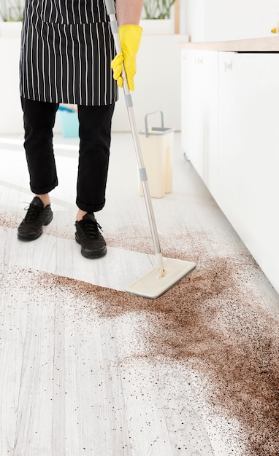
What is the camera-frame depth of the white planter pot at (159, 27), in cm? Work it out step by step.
Opposite edges: (140, 25), (173, 25)
Real size across the line of sight ~ 26.6 cm
Apparent size = 173 - 140 = 33 px
Focal length ~ 530 px
Distance from the camera = focal length * real size / apparent size = 530 * 26.6 / 33 = 427.2 cm
